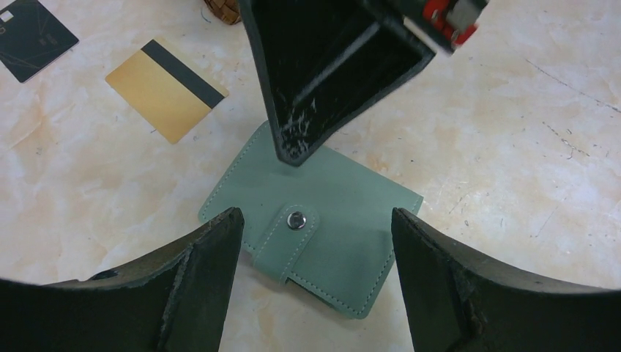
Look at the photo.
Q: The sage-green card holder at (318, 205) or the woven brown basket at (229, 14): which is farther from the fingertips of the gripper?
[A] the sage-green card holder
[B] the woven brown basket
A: [B] the woven brown basket
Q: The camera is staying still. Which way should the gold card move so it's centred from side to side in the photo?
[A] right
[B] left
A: [A] right
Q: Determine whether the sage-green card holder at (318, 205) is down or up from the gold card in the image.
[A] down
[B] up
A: [A] down
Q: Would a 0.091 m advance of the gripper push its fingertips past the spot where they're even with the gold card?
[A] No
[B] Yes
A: [A] No
